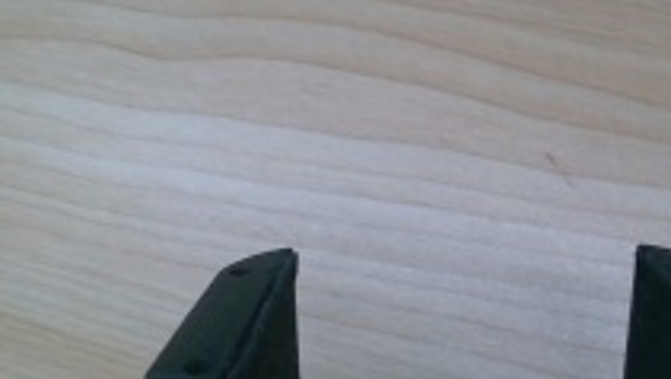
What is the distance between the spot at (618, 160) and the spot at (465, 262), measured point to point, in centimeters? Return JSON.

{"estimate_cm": 4}

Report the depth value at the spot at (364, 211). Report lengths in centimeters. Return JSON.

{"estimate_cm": 15}

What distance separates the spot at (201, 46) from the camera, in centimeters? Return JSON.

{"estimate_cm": 18}

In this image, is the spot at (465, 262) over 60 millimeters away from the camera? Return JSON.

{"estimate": true}

